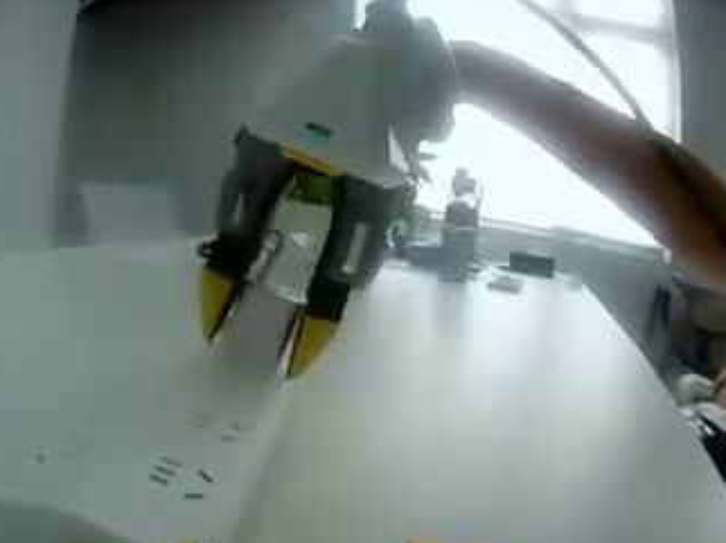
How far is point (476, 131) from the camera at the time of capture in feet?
6.726

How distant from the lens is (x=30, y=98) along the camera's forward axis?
209.5 cm

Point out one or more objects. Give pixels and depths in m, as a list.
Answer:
- desk (521, 415): 0.333 m
- power strip (152, 494): 0.131 m

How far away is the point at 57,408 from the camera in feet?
0.737

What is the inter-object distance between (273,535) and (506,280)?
99.5 centimetres

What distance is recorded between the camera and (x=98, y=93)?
9.505 feet

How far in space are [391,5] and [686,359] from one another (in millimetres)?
1765

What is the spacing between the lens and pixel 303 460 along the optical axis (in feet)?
0.765

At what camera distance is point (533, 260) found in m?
1.415

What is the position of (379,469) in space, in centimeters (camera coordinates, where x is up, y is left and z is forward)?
(-10.4, -1.1, 23.7)

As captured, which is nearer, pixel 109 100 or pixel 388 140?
pixel 388 140

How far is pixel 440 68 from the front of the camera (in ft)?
0.529

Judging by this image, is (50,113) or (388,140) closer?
(388,140)

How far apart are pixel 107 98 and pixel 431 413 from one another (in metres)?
3.417

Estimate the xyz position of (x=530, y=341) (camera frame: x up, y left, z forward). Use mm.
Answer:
(-81, -209, 562)

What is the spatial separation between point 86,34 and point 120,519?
3.951 metres

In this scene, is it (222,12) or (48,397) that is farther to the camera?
(222,12)

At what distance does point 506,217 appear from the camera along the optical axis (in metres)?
1.983
